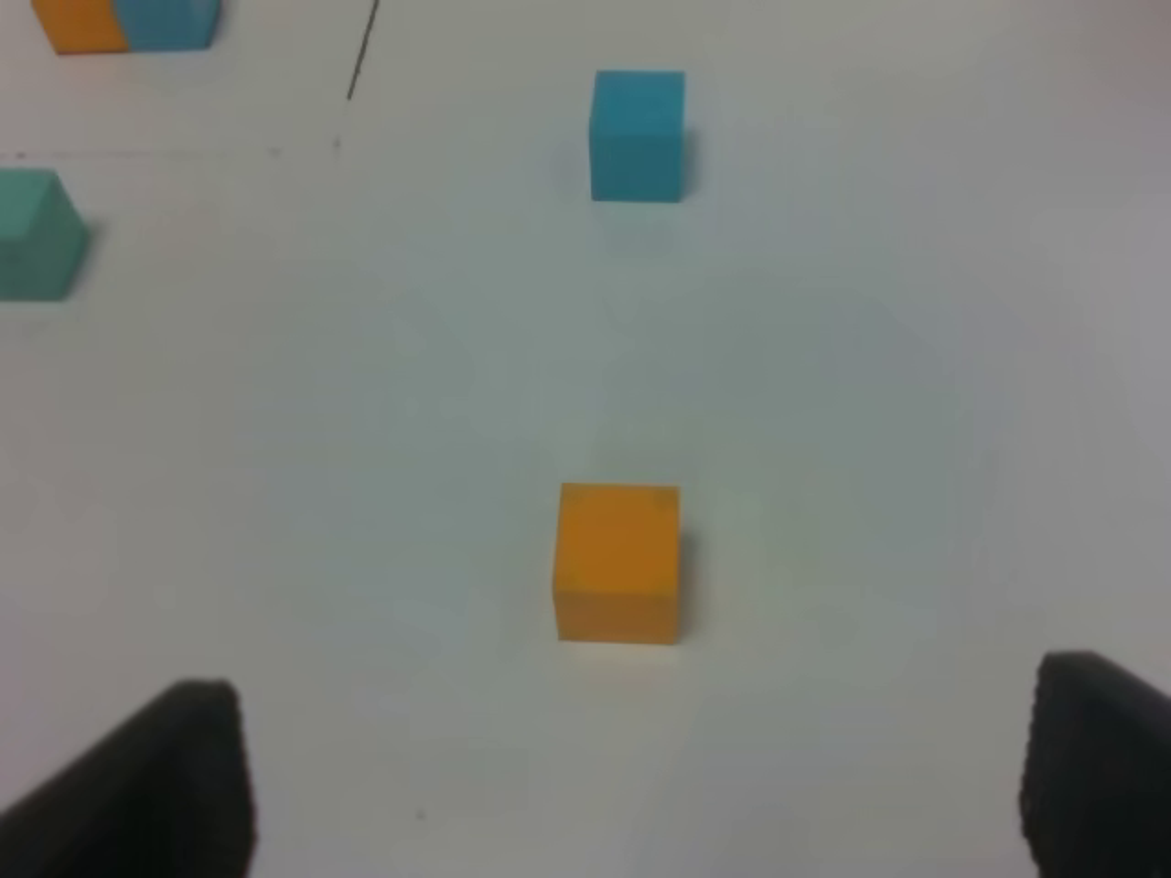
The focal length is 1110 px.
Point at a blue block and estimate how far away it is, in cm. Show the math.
Pixel: (635, 119)
Edge pixels: (636, 72), (636, 200)
Apparent size = 200 - 72 = 128 px
Physical size ≈ 5.5 cm
Depth = focal length * physical size / apparent size = 1110 * 5.5 / 128 = 47.7 cm
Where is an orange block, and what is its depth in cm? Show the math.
Pixel: (615, 567)
Edge pixels: (615, 640), (617, 485)
Apparent size = sqrt((617 - 615)^2 + (640 - 485)^2) = 155 px
Physical size ≈ 5.3 cm
Depth = focal length * physical size / apparent size = 1110 * 5.3 / 155 = 38.0 cm
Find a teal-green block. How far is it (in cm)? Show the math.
Pixel: (42, 229)
Edge pixels: (43, 171), (43, 300)
Apparent size = 300 - 171 = 129 px
Physical size ≈ 5.4 cm
Depth = focal length * physical size / apparent size = 1110 * 5.4 / 129 = 46.5 cm
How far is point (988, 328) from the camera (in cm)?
46.0
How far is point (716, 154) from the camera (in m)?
0.528
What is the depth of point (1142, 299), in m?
0.467
